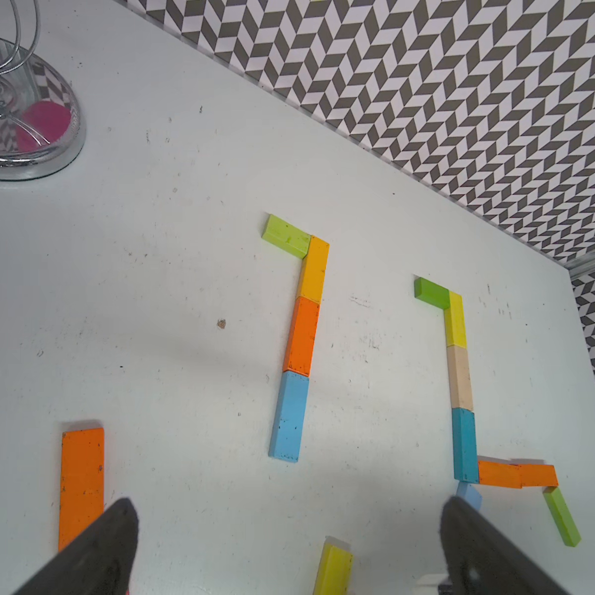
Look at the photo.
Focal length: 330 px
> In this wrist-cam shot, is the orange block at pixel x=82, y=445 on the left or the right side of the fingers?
The lateral correction needed for the orange block at pixel x=82, y=445 is to the left.
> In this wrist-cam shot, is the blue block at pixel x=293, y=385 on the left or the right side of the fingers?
The lateral correction needed for the blue block at pixel x=293, y=385 is to the right.
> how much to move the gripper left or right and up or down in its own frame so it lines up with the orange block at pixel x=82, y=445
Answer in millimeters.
The alignment correction needed for the orange block at pixel x=82, y=445 in the end effector's frame is 153 mm left and 122 mm down.
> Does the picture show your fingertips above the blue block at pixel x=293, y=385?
No.
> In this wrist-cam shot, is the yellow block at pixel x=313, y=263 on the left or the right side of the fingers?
The lateral correction needed for the yellow block at pixel x=313, y=263 is to the right.
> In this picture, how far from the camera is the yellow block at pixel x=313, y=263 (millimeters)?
In camera coordinates, the yellow block at pixel x=313, y=263 has a depth of 433 mm.
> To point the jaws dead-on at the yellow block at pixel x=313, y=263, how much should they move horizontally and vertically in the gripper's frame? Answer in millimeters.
To center the yellow block at pixel x=313, y=263 on the tool axis, the gripper moves 56 mm right and 51 mm down.
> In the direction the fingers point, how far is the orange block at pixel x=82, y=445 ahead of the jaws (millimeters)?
Moving straight along its axis, the tool tip reaches the level of the orange block at pixel x=82, y=445 after 134 mm.
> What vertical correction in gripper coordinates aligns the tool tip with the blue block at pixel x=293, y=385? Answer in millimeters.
For the arm to point straight at the blue block at pixel x=293, y=385, its up/down shift in the tool frame is 140 mm down.
